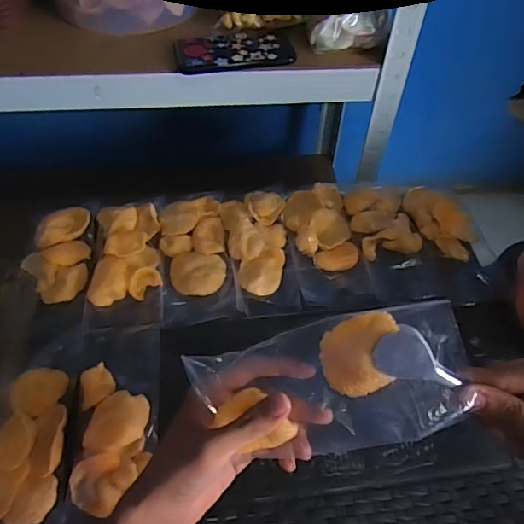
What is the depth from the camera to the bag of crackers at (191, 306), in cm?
60.2
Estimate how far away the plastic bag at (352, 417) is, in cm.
32.6
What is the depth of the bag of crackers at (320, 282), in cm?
60.4
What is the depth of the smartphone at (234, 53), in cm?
61.3
